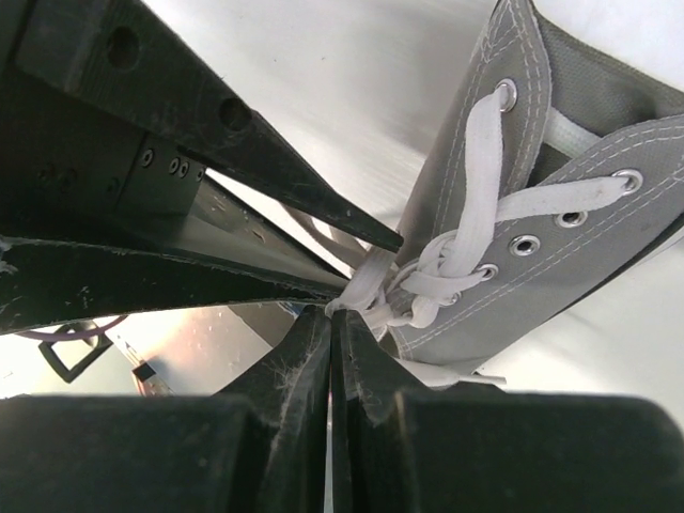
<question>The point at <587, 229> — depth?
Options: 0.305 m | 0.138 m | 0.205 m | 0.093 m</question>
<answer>0.138 m</answer>
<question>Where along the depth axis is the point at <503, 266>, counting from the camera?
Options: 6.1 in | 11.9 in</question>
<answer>6.1 in</answer>
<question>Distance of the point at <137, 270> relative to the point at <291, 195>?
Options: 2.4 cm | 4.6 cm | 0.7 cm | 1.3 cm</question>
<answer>4.6 cm</answer>
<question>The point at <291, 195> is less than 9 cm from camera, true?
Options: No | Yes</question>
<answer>No</answer>
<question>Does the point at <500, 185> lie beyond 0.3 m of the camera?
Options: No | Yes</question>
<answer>No</answer>
